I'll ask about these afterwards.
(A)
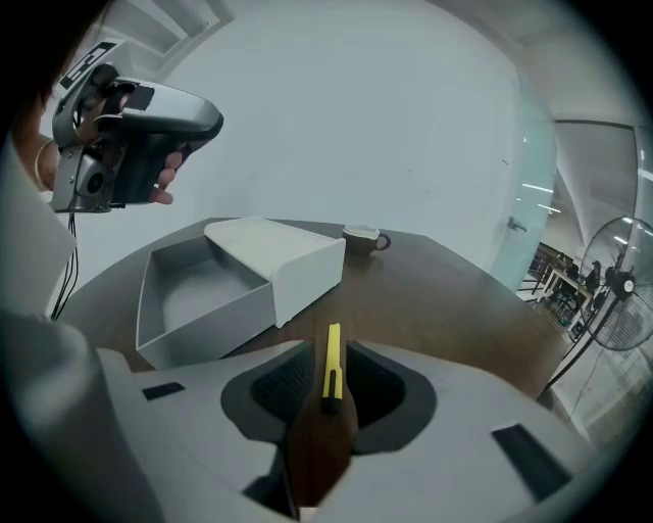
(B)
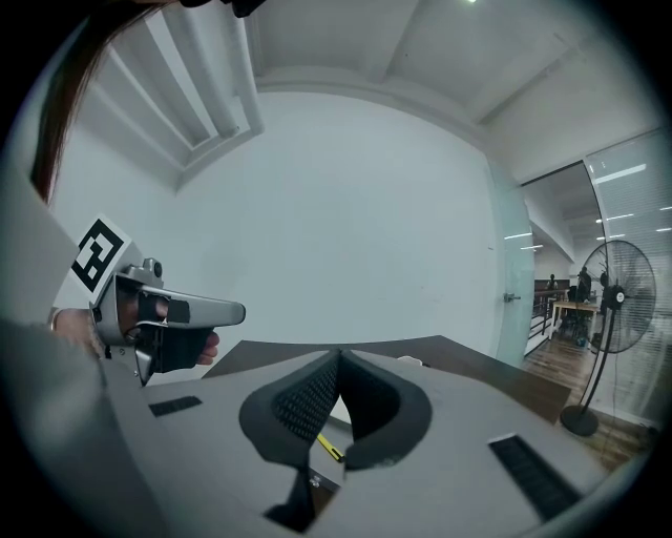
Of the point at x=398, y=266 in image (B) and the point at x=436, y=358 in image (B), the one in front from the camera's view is the point at x=436, y=358 in image (B).
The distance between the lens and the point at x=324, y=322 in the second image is eighty-five centimetres.
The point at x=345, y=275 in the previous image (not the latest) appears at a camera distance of thirty-three centimetres.
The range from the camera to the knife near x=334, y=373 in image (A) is fourteen centimetres.
